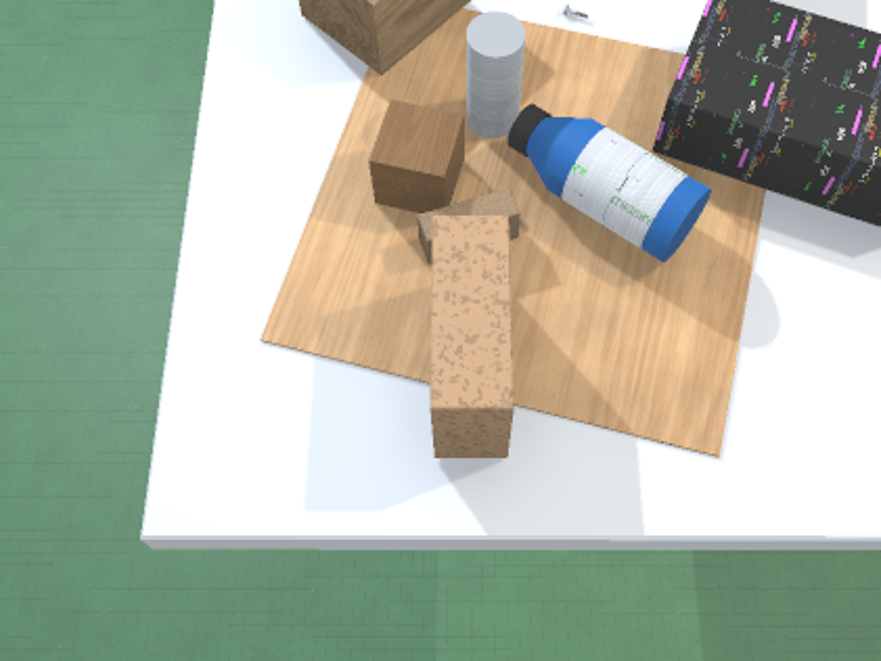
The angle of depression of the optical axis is 65°.
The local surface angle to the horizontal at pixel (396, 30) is 90°.
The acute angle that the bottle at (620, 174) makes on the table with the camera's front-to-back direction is 49°.
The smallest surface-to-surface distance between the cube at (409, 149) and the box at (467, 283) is 4.7 cm.
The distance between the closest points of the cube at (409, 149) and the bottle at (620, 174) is 2.7 cm.
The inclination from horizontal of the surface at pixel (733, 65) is 0°.
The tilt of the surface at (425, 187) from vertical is 0°.
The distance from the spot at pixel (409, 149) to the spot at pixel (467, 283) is 11.8 cm.
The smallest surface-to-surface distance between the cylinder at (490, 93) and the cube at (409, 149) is 2.2 cm.
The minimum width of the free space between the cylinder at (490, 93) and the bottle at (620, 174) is 1.2 cm.
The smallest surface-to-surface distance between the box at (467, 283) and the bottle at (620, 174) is 6.1 cm.
